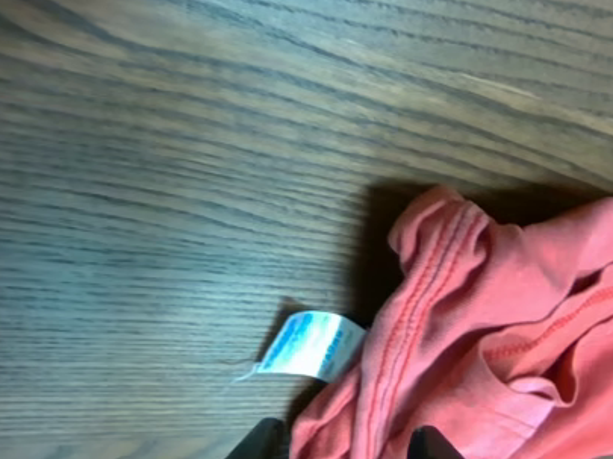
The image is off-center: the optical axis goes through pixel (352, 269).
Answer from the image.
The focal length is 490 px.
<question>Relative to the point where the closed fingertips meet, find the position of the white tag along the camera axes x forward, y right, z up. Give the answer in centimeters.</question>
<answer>(10.0, -1.4, 0.2)</answer>
